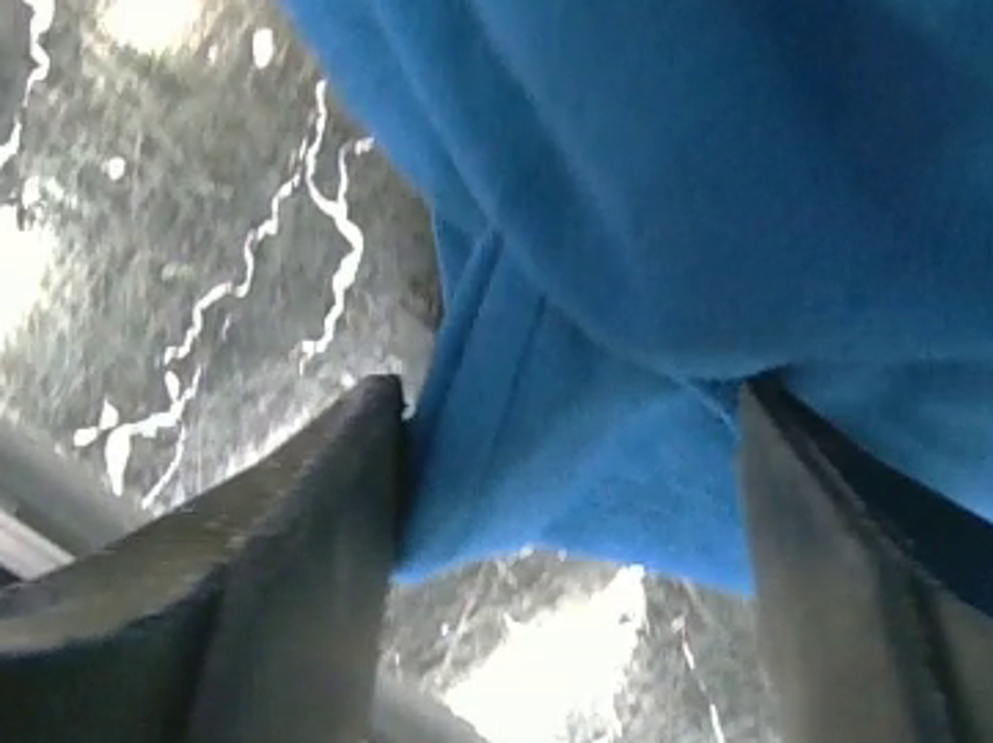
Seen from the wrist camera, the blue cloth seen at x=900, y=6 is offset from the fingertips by 3.3 centimeters right.
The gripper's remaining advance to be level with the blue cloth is 0.6 centimeters.
